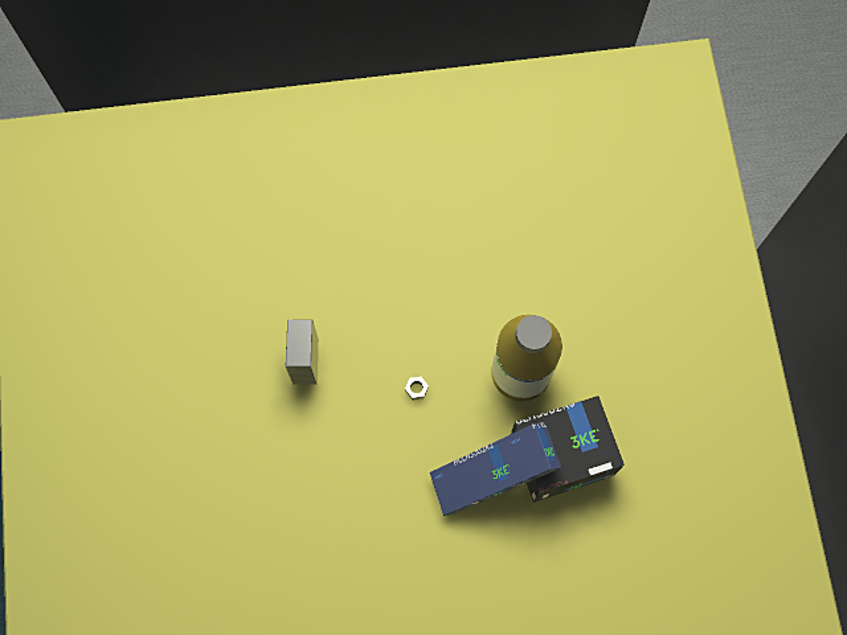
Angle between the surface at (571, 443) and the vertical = 90°
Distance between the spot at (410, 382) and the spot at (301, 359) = 11.5 cm
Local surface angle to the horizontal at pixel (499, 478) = 40°
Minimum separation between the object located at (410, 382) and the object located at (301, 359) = 8.4 cm
